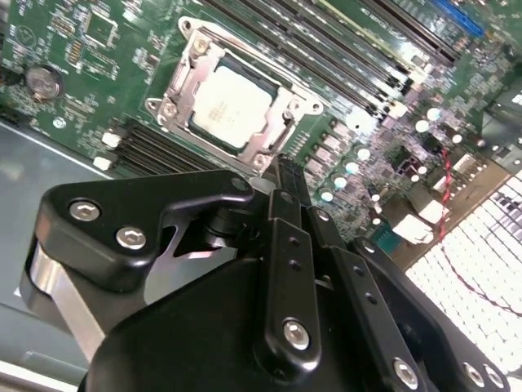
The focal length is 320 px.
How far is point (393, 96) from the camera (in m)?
0.20
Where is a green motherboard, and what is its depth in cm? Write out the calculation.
Location: (367, 86)
Edges: (27, 118), (473, 118)
Apparent size = 473 − 27 = 446 px
Actual size ≈ 30.6 cm
Depth = focal length × actual size / apparent size = 320 × 30.6 / 446 = 22.0 cm
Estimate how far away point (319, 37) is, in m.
0.19
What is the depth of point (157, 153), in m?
0.23
